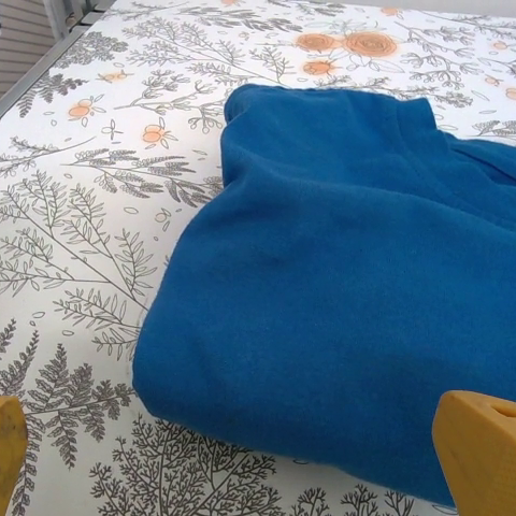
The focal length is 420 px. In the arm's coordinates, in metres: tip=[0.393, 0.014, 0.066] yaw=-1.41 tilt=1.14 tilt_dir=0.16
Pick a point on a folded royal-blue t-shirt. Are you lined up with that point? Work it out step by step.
Folded royal-blue t-shirt: pixel (364, 269)
Going straight down, the gripper lands at: (229, 479)
Error right in the image ≈ 0.043 m
Error up in the image ≈ 0.048 m
Image right, in the arm's axes = (cos(yaw), sin(yaw)) = (cos(-1.41), sin(-1.41)) = (0.160, -0.987)
Image up, in the arm's axes = (-sin(yaw), cos(yaw)) = (0.987, 0.160)
Move = error right × image right + error up × image up = 0.043 × (0.160, -0.987) + 0.048 × (0.987, 0.160) = (0.054, -0.035) m
Goal = tip + move = (0.393, 0.014) + (0.054, -0.035) = (0.447, -0.021) m
Distance to move = √(0.054² + (-0.035)²) = 0.064 m
Lined up (within 0.02 m)? 0.064 ≥ 0.02, so no
